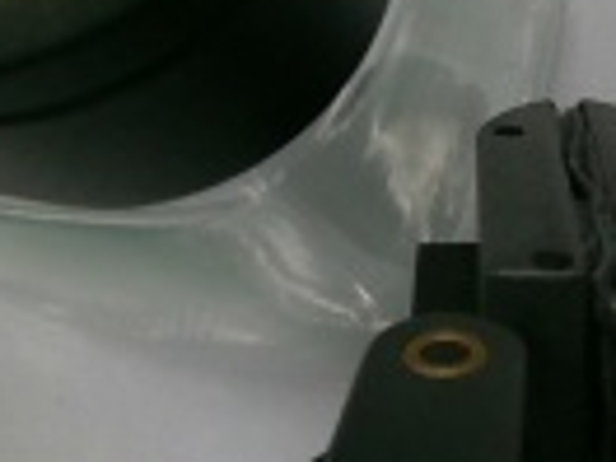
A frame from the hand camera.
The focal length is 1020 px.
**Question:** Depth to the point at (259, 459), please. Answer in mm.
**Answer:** 129 mm.

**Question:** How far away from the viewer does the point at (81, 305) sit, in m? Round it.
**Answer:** 0.14 m.

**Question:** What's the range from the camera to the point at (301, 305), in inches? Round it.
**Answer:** 5 in.

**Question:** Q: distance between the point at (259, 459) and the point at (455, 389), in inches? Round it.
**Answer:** 3 in.

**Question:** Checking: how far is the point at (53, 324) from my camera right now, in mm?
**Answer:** 143 mm.

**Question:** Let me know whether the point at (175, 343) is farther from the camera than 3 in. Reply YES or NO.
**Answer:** YES.

